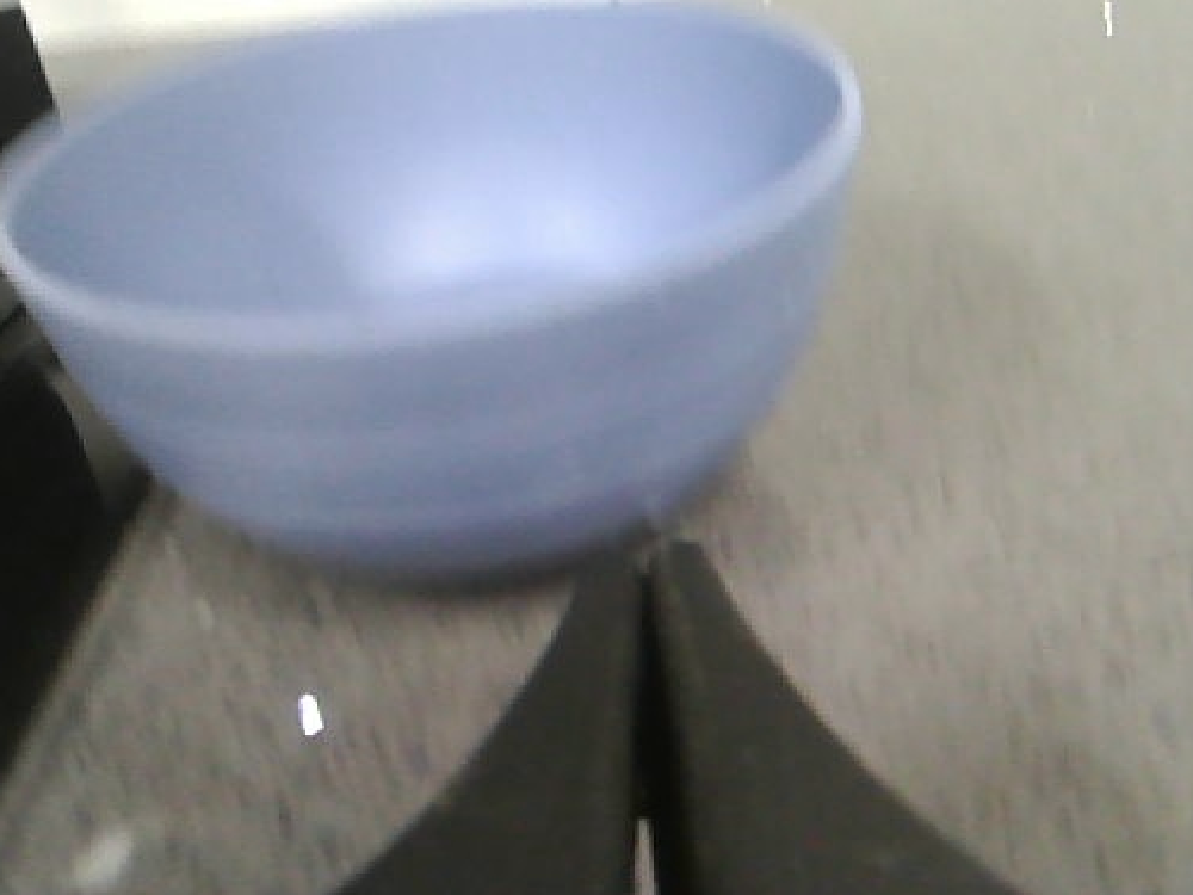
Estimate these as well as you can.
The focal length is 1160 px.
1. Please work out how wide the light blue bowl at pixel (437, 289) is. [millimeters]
Approximately 115 mm.
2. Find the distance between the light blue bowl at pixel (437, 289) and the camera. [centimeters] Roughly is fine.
Approximately 27 cm.
